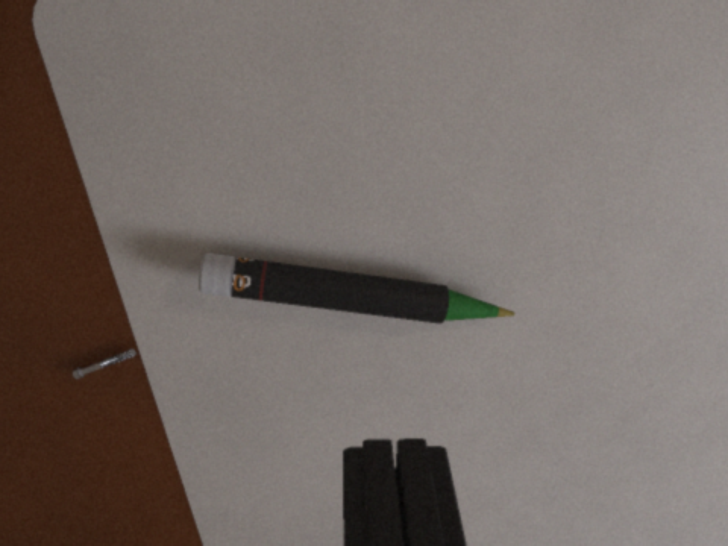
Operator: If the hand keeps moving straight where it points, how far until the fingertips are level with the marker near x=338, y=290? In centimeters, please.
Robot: 7.6
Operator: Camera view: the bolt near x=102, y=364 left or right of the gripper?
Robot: left
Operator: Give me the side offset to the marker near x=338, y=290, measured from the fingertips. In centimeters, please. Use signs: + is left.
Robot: 1.1
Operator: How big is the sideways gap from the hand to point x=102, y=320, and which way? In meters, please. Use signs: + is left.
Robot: 0.101
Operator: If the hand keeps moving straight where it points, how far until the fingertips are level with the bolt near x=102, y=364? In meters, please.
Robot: 0.085
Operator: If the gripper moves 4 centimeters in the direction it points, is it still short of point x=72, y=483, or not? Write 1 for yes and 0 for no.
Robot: 1
